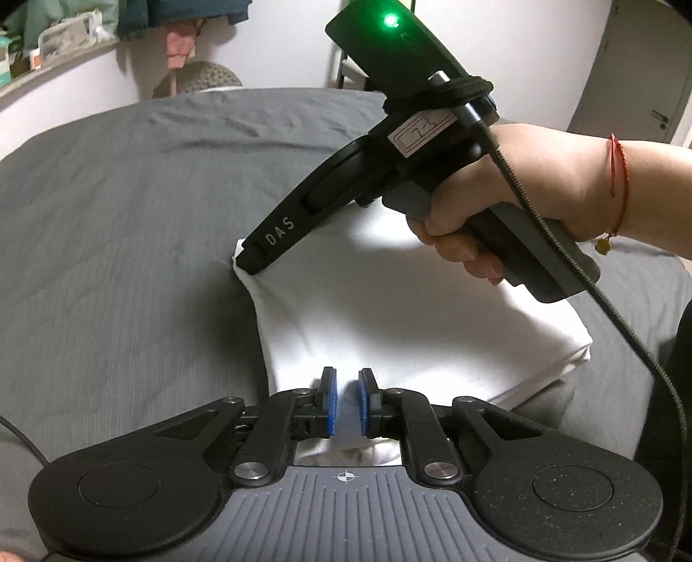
- the surface at (383, 145) depth (from camera) (inches): 5
- grey bed cover (x, y): (108, 215)
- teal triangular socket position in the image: not in view
